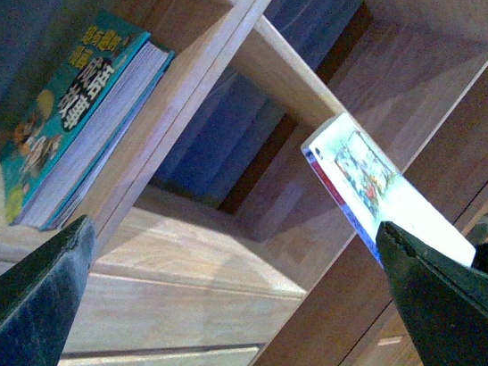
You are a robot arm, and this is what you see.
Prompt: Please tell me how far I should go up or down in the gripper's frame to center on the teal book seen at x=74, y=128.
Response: 0.089 metres down

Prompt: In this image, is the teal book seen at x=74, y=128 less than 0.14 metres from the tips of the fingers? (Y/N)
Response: N

